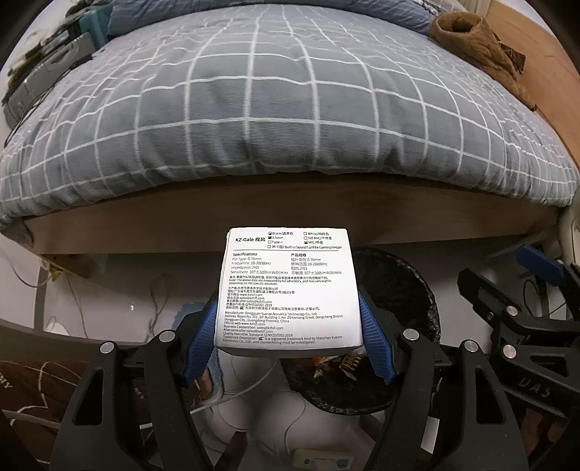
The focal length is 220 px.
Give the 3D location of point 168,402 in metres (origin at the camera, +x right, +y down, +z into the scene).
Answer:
(-0.033, 0.045, 0.042)

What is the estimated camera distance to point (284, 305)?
100 mm

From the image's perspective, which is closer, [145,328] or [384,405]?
[384,405]

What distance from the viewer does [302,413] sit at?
445 millimetres

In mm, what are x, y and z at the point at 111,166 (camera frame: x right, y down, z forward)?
(-154, -62, 142)

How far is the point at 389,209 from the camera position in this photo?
25.8 centimetres

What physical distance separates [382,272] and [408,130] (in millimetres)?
294

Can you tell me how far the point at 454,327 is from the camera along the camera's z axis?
534 mm

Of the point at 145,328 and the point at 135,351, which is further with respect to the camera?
the point at 145,328

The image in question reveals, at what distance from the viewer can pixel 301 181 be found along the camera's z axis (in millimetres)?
205

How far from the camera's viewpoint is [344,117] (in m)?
0.140

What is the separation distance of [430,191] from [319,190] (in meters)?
0.136

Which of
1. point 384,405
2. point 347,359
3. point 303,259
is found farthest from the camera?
point 347,359

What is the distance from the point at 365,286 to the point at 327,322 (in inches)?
14.93

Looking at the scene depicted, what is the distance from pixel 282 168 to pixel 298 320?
112 mm

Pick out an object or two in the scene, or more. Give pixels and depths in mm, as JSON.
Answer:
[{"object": "white box", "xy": [288, 294], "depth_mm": 103}]

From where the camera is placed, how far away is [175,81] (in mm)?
127

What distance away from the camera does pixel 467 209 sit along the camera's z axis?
261 millimetres
